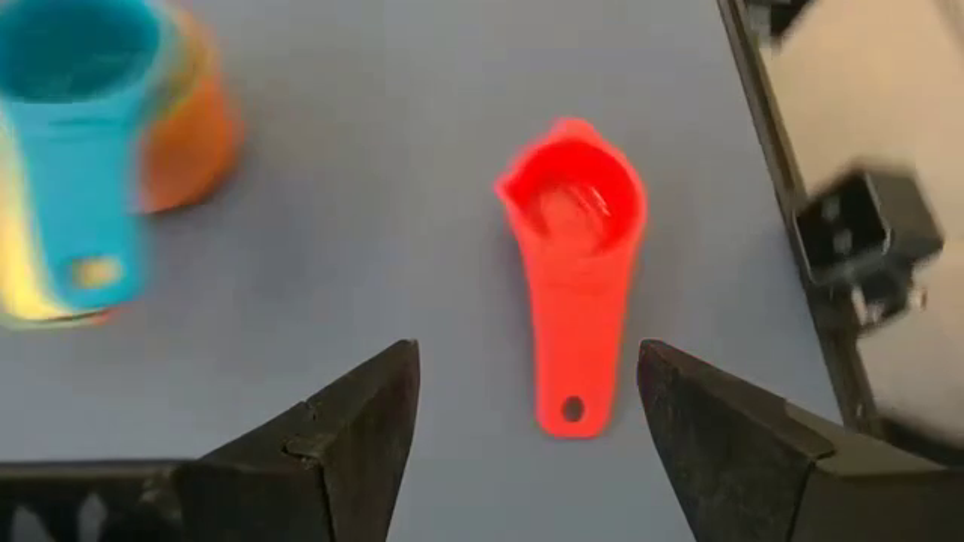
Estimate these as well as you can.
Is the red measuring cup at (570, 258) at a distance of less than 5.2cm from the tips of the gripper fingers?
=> No
